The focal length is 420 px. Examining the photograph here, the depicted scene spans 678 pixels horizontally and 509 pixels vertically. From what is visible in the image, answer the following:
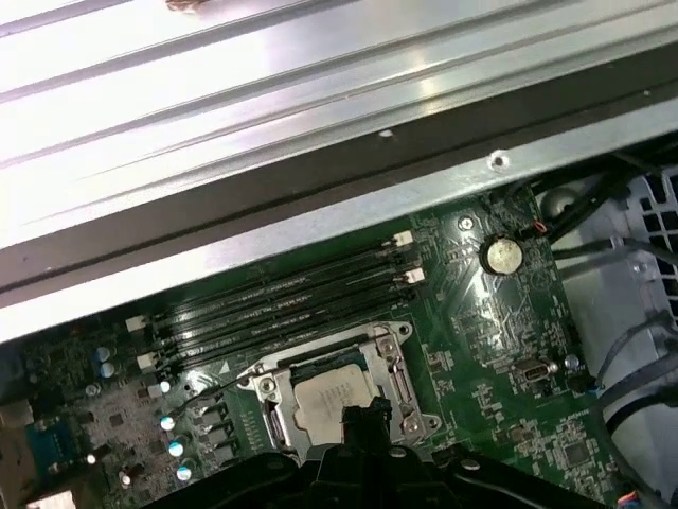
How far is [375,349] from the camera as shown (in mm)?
232

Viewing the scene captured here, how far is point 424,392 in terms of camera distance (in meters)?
0.240

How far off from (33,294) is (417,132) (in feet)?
0.283

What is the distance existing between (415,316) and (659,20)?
9.68 inches

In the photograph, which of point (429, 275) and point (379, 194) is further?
point (429, 275)

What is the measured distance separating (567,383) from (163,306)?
0.235 m

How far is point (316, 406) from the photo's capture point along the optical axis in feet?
0.754

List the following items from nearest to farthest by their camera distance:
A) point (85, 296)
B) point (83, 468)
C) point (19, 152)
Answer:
point (85, 296)
point (83, 468)
point (19, 152)

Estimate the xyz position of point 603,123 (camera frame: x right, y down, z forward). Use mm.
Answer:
(57, -29, 89)

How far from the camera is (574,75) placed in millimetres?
88

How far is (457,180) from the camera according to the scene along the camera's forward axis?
88 millimetres

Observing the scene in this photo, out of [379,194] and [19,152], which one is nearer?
[379,194]

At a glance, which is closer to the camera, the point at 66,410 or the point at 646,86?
the point at 646,86

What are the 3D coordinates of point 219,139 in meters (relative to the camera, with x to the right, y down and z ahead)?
(-0.073, -0.075, 0.259)

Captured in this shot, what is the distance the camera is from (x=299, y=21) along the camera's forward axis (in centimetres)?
26.2

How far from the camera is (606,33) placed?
26.5 centimetres

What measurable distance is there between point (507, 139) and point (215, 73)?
224mm

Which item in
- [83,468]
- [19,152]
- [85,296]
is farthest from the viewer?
[19,152]

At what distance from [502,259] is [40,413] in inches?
10.22

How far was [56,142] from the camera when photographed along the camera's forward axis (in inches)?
9.99

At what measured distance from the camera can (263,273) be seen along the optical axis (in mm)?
236

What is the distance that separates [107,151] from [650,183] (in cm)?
32.2

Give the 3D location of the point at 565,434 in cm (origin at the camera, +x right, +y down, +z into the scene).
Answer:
(13.3, 10.1, 24.2)
